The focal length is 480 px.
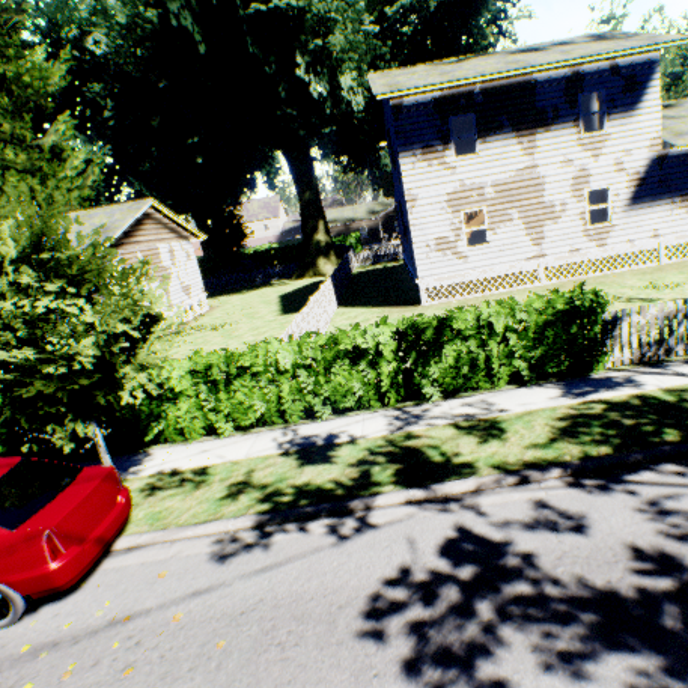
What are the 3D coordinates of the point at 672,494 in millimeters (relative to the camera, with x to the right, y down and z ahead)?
(4217, 1932, 5757)

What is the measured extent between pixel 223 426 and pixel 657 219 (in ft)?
60.4

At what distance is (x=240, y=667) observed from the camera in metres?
4.93

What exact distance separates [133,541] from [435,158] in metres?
16.4

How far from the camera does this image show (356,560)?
6.02 m

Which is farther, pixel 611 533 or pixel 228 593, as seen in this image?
pixel 228 593

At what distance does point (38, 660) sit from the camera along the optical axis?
5731mm

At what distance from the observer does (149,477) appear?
30.8 feet

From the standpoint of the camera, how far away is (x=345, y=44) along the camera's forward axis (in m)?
27.8

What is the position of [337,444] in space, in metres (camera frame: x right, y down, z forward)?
(-0.06, 1.87, 8.99)

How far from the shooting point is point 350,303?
24.4 metres

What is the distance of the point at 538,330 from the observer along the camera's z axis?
951 cm

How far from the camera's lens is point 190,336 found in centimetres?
2394

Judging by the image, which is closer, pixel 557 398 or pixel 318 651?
pixel 318 651

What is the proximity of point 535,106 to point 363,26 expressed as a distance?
20.9 metres

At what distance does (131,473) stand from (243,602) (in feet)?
16.2

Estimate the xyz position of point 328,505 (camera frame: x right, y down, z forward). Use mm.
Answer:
(-179, 2366, 7148)

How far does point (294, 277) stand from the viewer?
39.9 meters

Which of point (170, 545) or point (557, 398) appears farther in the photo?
point (557, 398)

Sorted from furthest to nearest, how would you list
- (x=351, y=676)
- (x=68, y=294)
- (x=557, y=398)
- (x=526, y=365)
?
(x=526, y=365) > (x=557, y=398) > (x=68, y=294) > (x=351, y=676)

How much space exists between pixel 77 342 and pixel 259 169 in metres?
68.9

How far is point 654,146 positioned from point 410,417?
16.4m

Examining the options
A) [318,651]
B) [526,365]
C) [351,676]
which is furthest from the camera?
[526,365]
